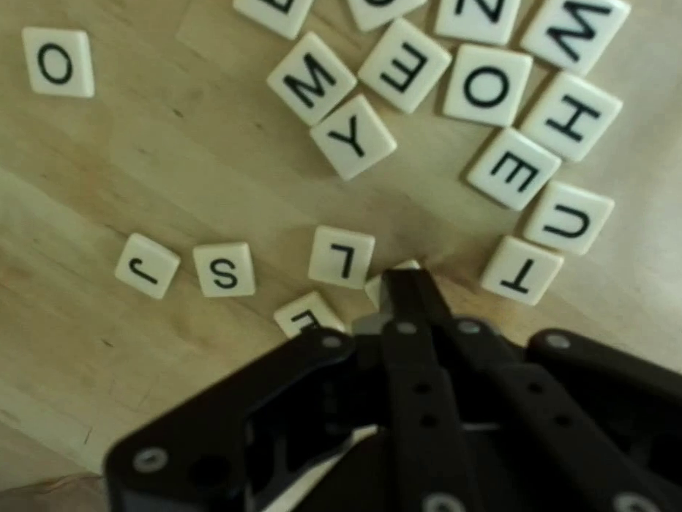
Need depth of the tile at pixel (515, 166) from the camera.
15.0 centimetres.
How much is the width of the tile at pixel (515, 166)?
1.9 centimetres.
